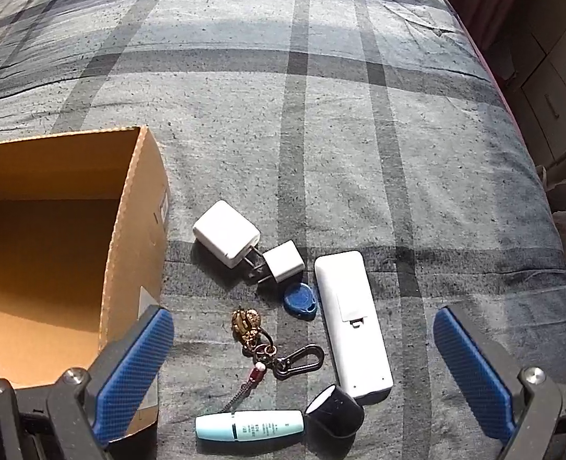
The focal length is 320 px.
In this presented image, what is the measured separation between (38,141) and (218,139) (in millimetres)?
201

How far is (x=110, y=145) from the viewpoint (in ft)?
0.753

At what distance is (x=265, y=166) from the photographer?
1.129 ft

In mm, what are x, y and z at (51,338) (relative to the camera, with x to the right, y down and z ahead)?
(-235, 111, 249)

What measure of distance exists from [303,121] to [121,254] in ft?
0.891

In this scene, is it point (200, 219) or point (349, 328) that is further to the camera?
point (200, 219)

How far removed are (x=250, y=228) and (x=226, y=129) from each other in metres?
0.138

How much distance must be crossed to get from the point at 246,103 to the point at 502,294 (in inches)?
15.00

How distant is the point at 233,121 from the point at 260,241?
15.4cm

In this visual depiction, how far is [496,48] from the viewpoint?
3.115 ft

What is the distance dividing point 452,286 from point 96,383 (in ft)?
1.051

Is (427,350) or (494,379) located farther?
(427,350)

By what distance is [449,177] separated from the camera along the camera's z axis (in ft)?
1.164

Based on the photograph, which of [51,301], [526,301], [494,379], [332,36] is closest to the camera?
[494,379]

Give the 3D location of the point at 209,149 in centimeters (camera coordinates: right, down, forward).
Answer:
(-8.4, -9.0, 34.7)

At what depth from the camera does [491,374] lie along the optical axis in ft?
0.226

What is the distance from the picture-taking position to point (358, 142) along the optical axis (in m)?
0.367

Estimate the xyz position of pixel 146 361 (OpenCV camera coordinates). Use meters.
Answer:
(-0.047, 0.045, 0.097)

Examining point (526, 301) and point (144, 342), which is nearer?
point (144, 342)

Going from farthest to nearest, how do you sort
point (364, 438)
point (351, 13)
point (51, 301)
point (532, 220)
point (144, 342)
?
1. point (351, 13)
2. point (532, 220)
3. point (51, 301)
4. point (364, 438)
5. point (144, 342)

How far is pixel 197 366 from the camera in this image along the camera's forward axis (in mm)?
260

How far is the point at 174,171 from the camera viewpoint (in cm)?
33.6

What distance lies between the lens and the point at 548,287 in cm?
29.0
